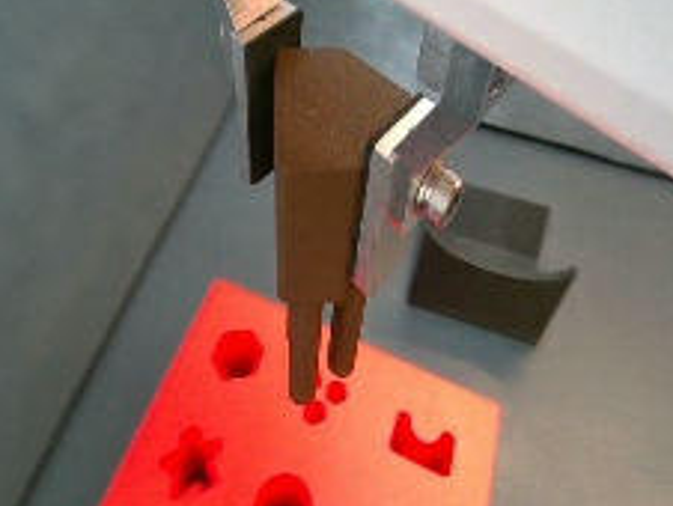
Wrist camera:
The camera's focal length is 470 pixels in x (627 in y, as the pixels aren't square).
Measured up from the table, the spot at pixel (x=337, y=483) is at 1.9 inches.
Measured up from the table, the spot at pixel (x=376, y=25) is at 1.2 inches.
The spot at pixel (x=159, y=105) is 2.1 inches above the table.
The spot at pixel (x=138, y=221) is 0.8 inches above the table.
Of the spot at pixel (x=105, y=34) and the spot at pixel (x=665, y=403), the spot at pixel (x=665, y=403) is lower.
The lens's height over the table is 13.5 inches.
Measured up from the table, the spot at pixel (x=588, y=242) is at 0.0 inches.
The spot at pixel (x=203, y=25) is 2.3 inches above the table.
